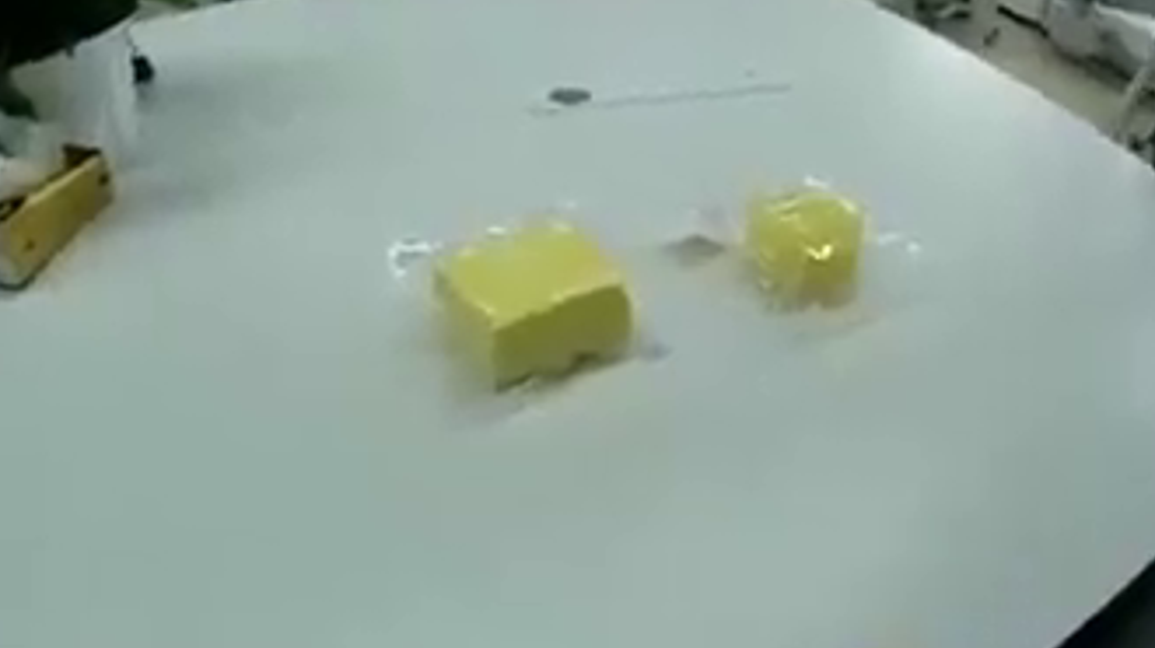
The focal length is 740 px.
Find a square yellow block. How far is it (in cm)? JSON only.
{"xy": [530, 295], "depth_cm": 38.8}
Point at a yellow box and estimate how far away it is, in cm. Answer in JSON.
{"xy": [1, 246], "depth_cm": 42.5}
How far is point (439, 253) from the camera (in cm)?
48.7
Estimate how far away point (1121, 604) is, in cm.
28.5
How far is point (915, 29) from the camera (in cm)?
102.2
